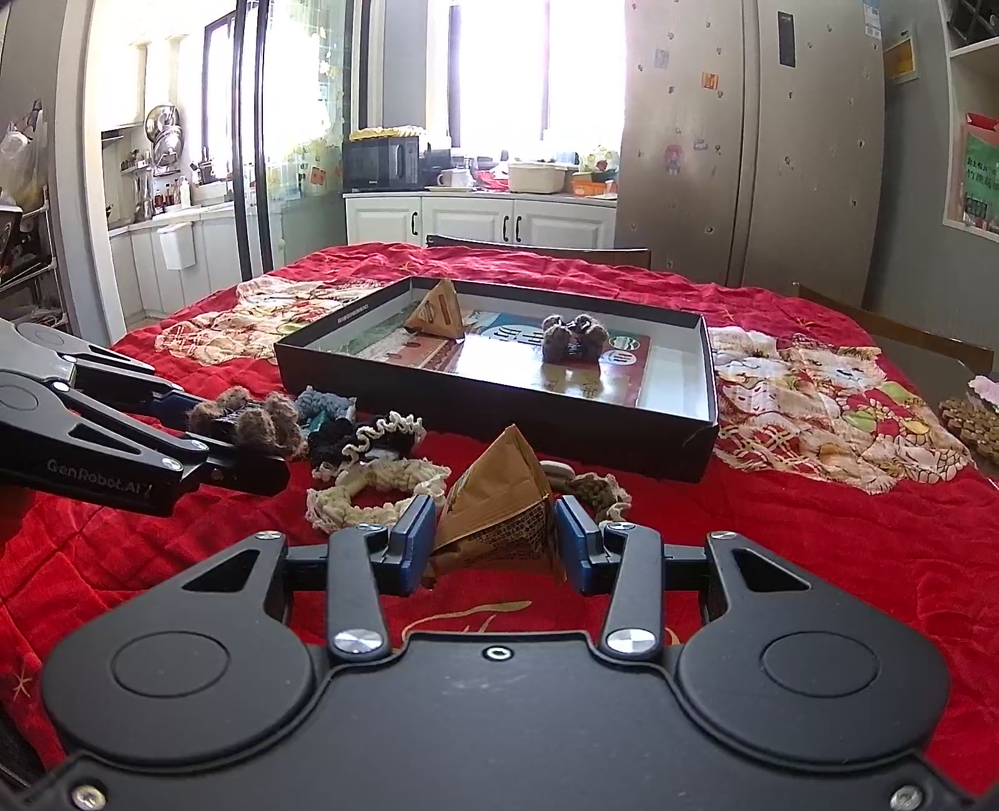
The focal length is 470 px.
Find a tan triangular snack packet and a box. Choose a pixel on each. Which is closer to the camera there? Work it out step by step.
Tan triangular snack packet: pixel (438, 314), depth ≈ 42.5 cm
Box: pixel (664, 437), depth ≈ 24.9 cm
Compare the depths: 24.9 < 42.5
Answer: box
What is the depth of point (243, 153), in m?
1.59
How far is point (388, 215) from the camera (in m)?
2.09
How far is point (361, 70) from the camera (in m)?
2.05
